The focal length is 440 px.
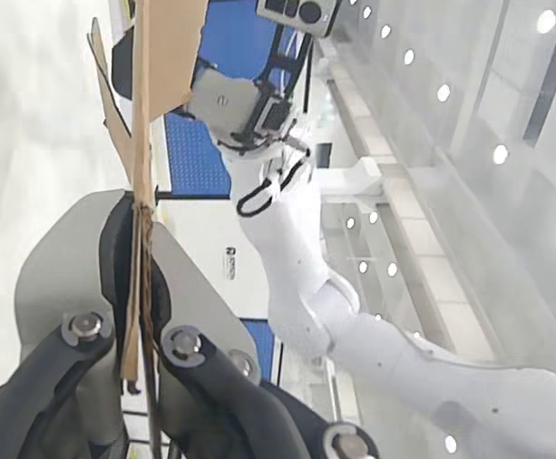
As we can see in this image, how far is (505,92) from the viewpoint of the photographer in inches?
213.51

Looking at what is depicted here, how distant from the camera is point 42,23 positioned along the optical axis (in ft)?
1.041

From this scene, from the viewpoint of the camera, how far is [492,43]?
5451mm

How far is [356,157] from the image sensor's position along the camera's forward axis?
22.692 ft

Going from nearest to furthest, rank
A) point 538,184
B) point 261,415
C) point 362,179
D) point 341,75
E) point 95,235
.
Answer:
point 261,415
point 95,235
point 538,184
point 362,179
point 341,75

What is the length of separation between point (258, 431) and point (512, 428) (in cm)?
55.8

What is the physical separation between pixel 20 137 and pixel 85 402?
11.00 inches

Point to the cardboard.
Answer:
(168, 43)

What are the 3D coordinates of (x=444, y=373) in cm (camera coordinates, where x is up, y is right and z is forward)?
(-17.2, 19.5, 59.3)

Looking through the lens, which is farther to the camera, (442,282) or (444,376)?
(442,282)

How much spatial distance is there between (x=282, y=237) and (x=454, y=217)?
19.817 feet

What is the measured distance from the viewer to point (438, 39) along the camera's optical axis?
6217 mm

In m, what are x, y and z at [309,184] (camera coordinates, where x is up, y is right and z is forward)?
(0.047, 0.032, 0.485)

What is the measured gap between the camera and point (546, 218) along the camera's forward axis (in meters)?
5.088

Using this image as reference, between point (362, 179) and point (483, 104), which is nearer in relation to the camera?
point (483, 104)

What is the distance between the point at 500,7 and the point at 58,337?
6.171 metres

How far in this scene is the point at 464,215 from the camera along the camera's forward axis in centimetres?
603.0

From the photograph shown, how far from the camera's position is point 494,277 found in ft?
18.525
